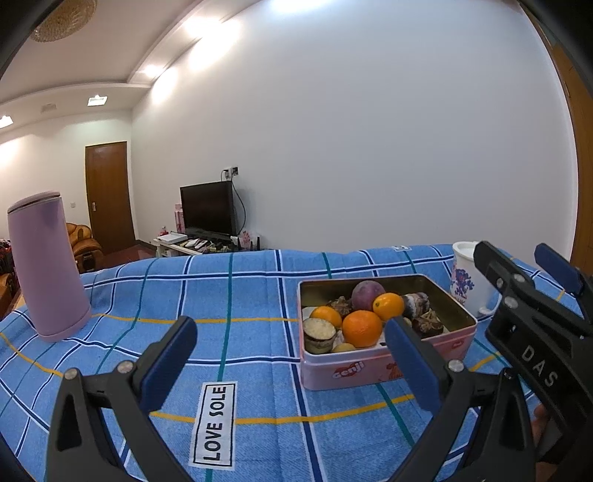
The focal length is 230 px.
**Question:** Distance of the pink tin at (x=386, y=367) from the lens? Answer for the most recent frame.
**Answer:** 0.18 m

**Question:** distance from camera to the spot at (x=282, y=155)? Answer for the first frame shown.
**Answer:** 1.48 m

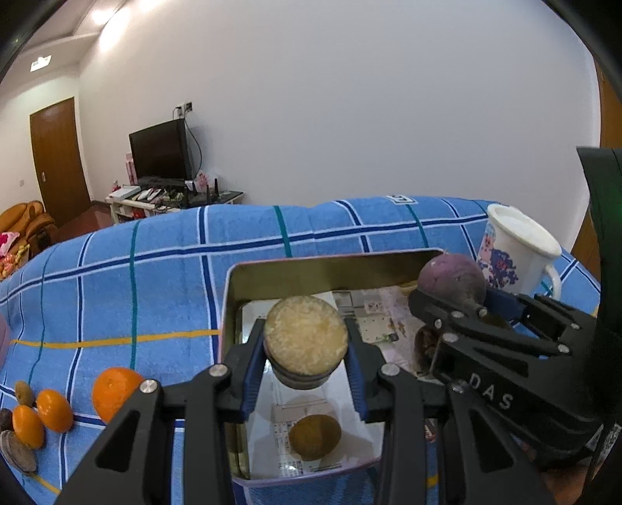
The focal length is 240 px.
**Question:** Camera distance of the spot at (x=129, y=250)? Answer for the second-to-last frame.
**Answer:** 3.41 m

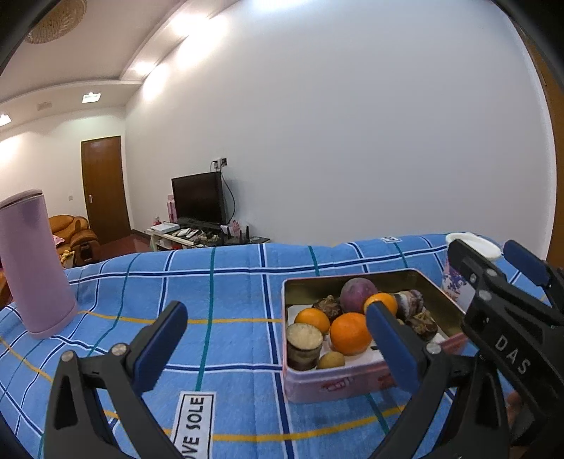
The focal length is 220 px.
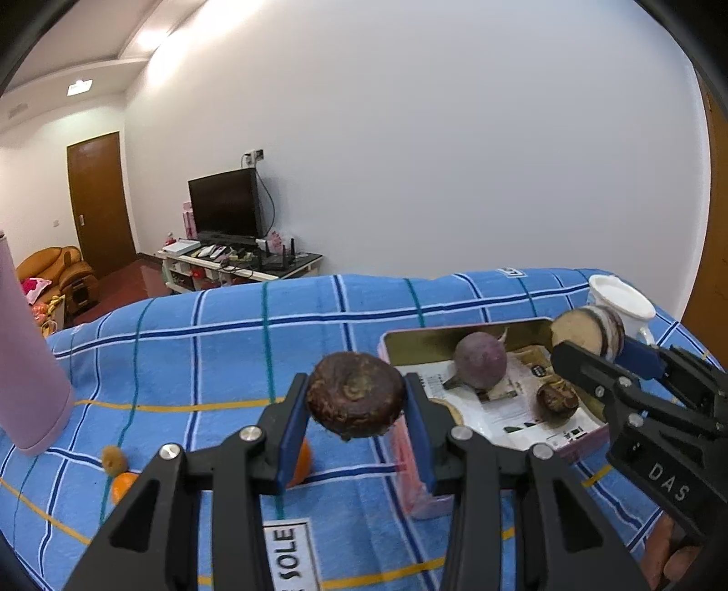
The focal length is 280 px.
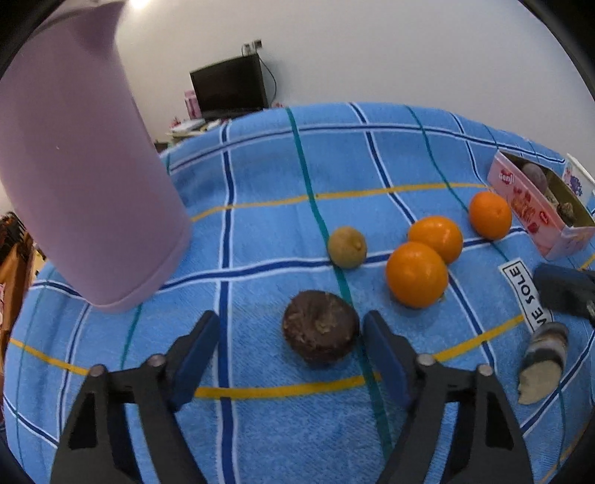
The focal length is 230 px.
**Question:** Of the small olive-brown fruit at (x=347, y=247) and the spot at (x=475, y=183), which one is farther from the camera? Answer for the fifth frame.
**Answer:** The spot at (x=475, y=183)

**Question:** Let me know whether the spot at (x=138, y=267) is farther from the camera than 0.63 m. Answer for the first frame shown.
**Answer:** No

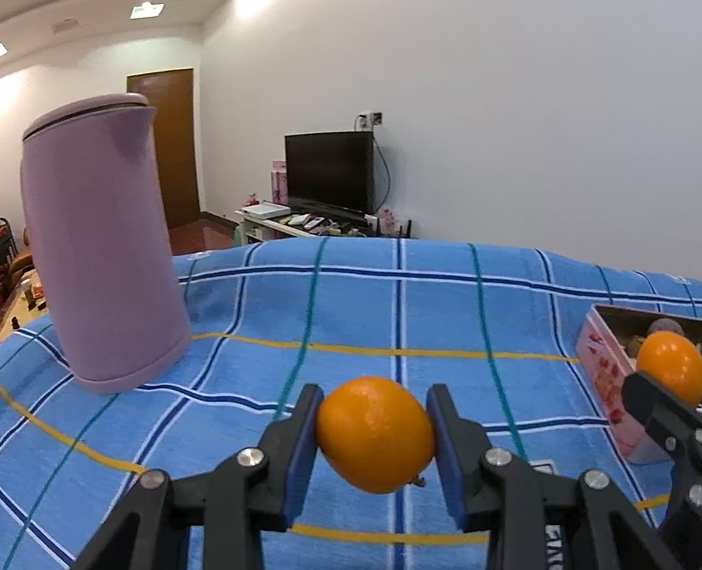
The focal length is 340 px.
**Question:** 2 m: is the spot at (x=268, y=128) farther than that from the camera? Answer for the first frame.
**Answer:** No

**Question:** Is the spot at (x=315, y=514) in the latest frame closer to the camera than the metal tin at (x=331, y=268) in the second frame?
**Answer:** Yes

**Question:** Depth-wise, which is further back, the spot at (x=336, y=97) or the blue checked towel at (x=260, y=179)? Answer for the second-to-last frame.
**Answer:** The spot at (x=336, y=97)

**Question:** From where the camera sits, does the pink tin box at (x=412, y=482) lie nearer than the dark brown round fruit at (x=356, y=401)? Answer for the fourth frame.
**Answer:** No

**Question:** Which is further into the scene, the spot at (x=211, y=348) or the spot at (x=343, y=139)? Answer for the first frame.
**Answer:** The spot at (x=343, y=139)

